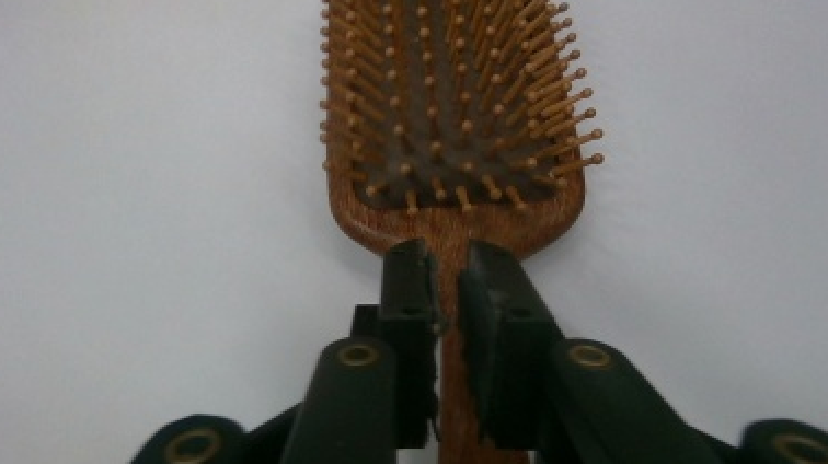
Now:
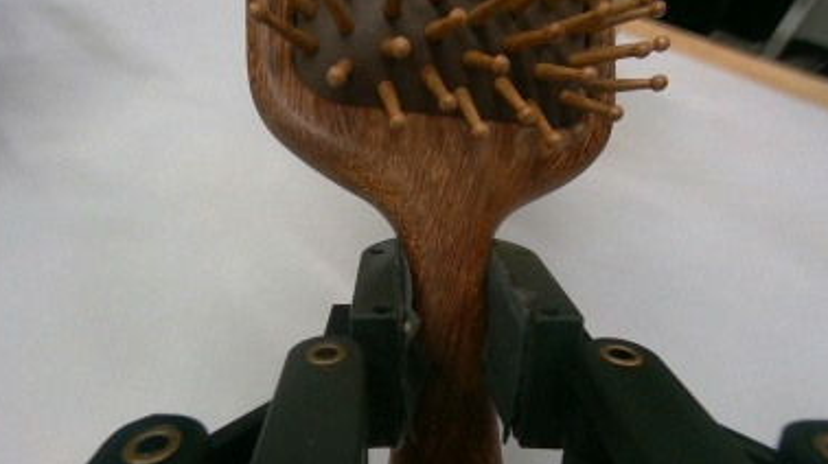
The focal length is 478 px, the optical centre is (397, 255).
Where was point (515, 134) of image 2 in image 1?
moved
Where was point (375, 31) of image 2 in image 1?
moved
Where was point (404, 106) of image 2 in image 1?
moved
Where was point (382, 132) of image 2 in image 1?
moved
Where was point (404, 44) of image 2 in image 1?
moved
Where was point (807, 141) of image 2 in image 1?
out of view
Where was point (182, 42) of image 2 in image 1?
out of view
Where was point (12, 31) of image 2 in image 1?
out of view
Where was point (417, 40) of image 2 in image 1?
moved
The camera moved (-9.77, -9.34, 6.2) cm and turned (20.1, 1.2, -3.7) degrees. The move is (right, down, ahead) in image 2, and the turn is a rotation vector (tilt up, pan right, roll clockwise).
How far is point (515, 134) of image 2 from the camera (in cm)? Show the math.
Match in image 1: it moved, so can't triangulate
Depth by eye ≈ 8.3 cm
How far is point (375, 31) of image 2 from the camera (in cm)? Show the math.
Match in image 1: it moved, so can't triangulate
Depth by eye ≈ 8.0 cm
